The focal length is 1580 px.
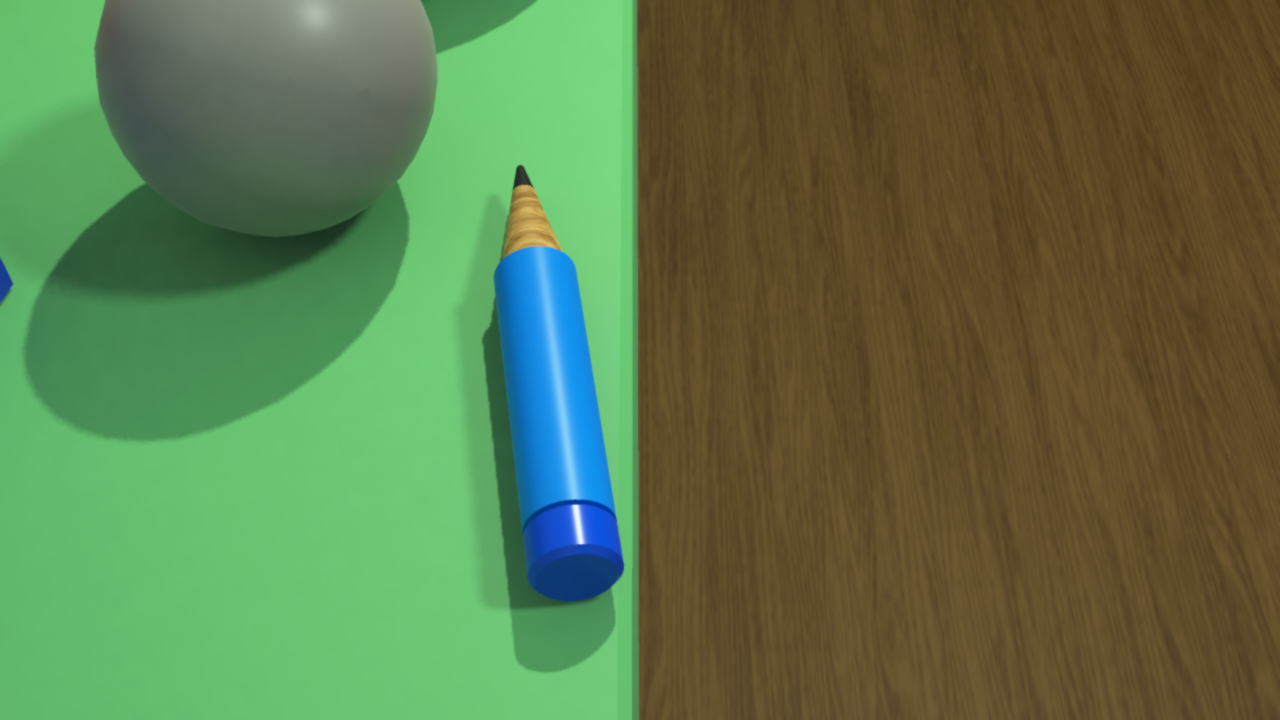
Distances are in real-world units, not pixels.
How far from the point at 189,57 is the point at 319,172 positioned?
0.026m

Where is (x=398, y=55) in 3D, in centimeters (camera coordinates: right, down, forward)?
(-3.9, -4.9, 25.5)

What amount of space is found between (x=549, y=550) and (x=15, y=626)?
81 millimetres

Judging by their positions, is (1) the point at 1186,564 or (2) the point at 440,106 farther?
(1) the point at 1186,564

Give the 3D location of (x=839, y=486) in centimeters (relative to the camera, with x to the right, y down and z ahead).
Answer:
(12.7, 8.1, 100.8)

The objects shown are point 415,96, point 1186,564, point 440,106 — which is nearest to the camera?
point 415,96

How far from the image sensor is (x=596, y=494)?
0.749ft

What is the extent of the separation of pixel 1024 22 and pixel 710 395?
18.84 inches

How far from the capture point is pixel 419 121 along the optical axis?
26.5 cm

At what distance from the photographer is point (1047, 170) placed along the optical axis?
1193 millimetres

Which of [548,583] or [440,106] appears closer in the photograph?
[548,583]

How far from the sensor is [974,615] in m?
0.943

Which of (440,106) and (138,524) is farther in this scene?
(440,106)

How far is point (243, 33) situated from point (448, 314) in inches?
2.28

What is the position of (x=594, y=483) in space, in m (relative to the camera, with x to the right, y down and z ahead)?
(-0.007, 0.018, 0.230)

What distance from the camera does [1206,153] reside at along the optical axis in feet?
3.934

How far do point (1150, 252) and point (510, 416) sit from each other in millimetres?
974

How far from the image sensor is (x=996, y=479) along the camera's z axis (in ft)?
3.305

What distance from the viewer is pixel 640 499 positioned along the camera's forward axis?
1.008 meters

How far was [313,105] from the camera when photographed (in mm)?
246

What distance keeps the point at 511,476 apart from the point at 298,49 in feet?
0.242

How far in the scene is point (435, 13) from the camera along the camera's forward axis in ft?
1.067

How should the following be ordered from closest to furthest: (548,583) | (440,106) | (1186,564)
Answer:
(548,583), (440,106), (1186,564)
